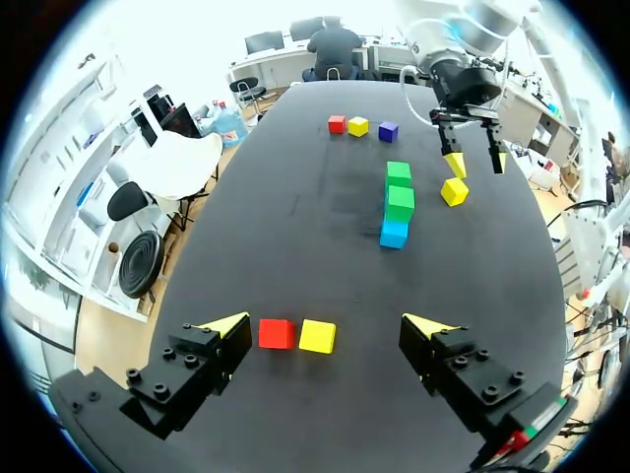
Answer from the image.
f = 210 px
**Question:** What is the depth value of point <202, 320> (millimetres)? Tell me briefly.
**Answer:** Roughly 234 mm.

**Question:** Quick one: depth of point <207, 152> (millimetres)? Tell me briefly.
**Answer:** 1064 mm, roughly.

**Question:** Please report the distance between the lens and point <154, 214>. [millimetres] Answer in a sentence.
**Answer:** The depth is 1176 mm.

